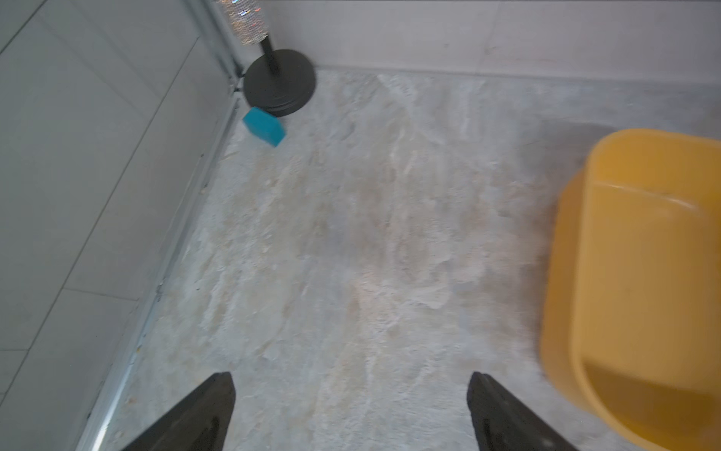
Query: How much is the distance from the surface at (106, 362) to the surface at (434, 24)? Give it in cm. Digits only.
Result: 56.4
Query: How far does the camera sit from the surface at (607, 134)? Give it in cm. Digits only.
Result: 31.7
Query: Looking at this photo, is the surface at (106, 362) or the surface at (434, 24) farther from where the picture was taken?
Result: surface at (434, 24)
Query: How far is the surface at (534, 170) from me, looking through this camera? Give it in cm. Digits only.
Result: 30.9
